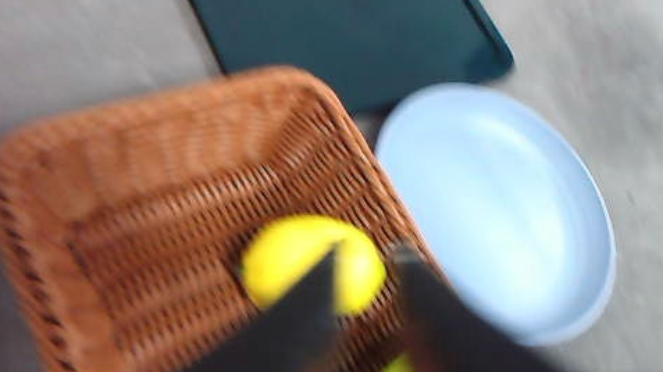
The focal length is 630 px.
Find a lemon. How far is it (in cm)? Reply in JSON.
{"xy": [289, 247], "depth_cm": 32.8}
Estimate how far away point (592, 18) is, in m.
0.678
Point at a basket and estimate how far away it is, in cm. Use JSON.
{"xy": [125, 207], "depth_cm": 35.9}
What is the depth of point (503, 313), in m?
0.439
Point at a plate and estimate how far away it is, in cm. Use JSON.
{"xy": [505, 203], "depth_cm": 49.2}
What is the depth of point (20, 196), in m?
0.291
